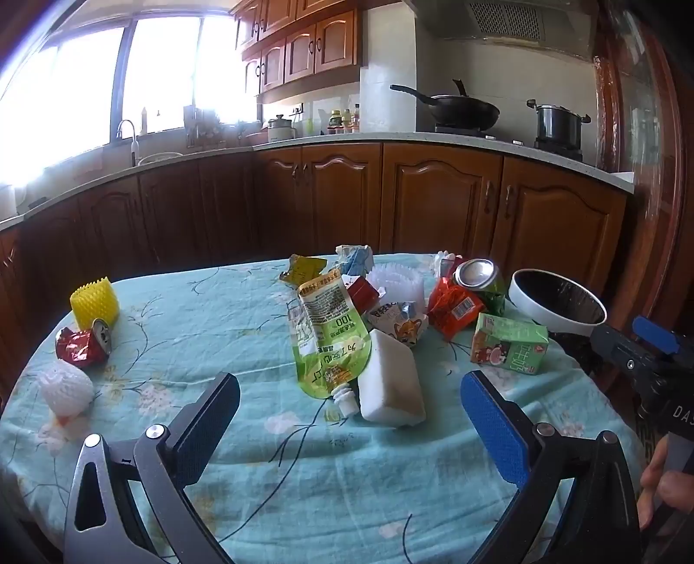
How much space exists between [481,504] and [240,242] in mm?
1694

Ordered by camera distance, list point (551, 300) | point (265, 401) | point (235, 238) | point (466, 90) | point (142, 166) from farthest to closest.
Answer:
point (235, 238) > point (466, 90) > point (142, 166) > point (551, 300) > point (265, 401)

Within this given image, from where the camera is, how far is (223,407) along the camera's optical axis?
8.8 centimetres

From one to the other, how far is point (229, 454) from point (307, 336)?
15.9 cm

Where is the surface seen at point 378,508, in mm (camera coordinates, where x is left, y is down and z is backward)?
(-22, 170, -165)

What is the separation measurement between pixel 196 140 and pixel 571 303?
2.020 metres

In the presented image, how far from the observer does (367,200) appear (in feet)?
3.630

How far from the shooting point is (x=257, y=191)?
4.919ft

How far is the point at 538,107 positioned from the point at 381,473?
4.224 feet

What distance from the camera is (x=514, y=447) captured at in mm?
62

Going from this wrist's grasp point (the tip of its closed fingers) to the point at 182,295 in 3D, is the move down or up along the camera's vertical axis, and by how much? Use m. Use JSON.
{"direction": "up", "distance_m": 0.035}

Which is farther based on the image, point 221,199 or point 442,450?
point 221,199

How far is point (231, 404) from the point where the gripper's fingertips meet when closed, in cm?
6.0

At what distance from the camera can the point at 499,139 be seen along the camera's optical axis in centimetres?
107.3

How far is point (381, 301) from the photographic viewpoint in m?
0.378

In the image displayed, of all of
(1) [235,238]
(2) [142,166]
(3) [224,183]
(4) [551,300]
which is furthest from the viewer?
(1) [235,238]

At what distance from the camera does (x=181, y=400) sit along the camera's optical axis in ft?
0.811

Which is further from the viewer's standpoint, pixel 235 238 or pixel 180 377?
pixel 235 238

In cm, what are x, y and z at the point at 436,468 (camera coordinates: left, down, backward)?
(-7.5, 15.1, -19.3)

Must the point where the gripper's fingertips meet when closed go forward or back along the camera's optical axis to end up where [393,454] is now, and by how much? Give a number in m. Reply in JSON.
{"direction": "forward", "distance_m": 0.077}

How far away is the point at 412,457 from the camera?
205 millimetres

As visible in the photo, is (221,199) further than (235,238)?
No

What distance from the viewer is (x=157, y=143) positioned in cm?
117.1

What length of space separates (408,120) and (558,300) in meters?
1.080

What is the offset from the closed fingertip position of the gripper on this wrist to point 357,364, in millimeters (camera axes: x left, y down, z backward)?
(-6, 33, -131)

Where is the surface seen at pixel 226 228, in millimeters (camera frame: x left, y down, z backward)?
(745, -402, -1451)

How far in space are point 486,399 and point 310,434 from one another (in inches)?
7.59
